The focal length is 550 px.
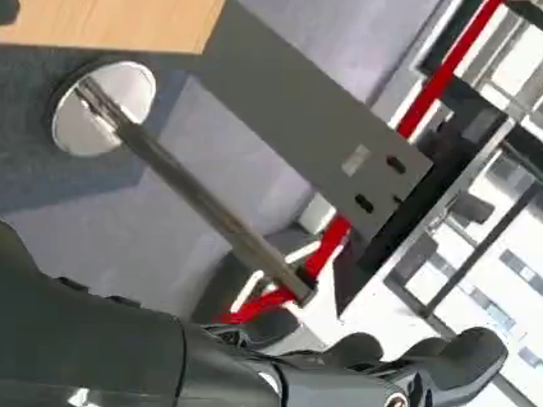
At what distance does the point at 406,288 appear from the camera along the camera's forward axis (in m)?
3.886

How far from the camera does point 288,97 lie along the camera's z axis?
1179 mm

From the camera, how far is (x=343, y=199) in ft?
3.616

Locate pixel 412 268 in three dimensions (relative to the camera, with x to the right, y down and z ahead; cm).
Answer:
(102.4, 47.5, 392.1)

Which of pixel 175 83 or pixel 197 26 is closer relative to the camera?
pixel 197 26

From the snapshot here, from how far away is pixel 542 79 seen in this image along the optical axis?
3192mm

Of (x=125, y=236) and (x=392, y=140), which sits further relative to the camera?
(x=125, y=236)

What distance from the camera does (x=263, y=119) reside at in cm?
120.2

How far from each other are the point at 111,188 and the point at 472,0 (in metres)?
2.338

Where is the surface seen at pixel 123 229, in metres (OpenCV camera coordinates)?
(-0.588, 0.104, 2.353)

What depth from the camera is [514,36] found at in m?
3.296

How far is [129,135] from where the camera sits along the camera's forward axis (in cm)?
165.6

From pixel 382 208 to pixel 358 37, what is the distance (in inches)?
71.56

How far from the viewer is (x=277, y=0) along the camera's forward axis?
6.733 ft

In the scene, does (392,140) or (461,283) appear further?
(461,283)

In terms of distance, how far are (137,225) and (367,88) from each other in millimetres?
1537

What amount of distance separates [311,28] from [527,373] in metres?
2.740

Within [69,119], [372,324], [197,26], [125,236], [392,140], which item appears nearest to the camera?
[197,26]

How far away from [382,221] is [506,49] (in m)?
2.794

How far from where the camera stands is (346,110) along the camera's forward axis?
111.6cm

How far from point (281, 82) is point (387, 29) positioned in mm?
1859

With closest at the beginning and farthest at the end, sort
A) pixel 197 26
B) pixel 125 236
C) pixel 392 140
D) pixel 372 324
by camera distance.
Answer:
1. pixel 197 26
2. pixel 392 140
3. pixel 125 236
4. pixel 372 324

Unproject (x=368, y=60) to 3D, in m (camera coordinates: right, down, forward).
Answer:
(0.523, -0.767, 2.919)
